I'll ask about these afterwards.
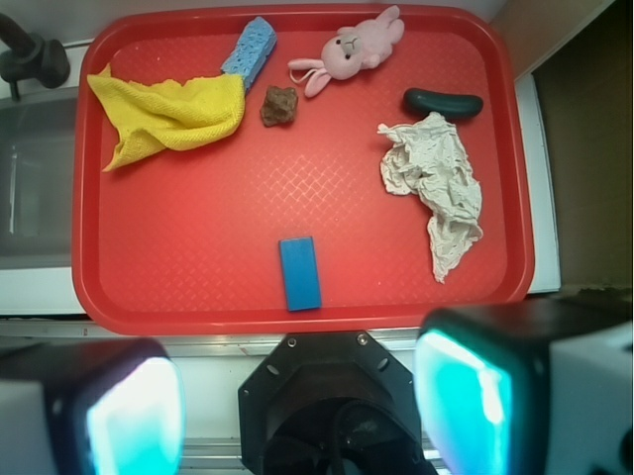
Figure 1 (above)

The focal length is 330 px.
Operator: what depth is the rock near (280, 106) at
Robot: 27.9 cm
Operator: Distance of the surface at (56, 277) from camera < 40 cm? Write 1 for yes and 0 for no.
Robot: 1
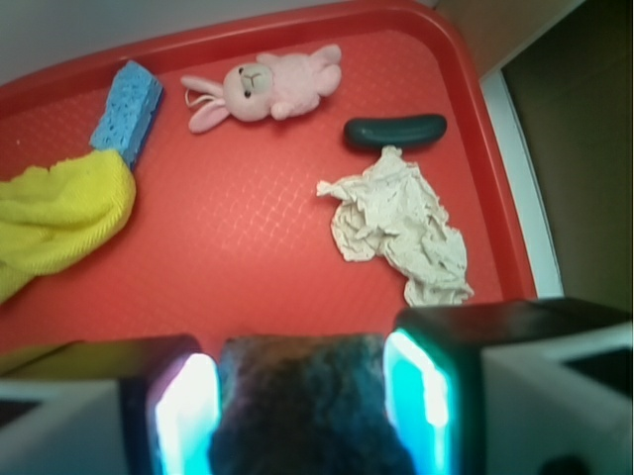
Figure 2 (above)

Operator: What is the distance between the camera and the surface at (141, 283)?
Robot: 21.4 cm
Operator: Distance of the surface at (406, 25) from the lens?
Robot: 22.9 cm
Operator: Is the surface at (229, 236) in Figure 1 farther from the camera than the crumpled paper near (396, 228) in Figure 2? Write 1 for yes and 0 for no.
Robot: 1
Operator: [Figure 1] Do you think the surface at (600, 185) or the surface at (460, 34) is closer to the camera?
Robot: the surface at (600, 185)
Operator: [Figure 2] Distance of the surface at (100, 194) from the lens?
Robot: 19.4 cm
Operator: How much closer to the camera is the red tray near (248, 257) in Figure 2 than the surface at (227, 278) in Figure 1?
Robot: 6.0 cm
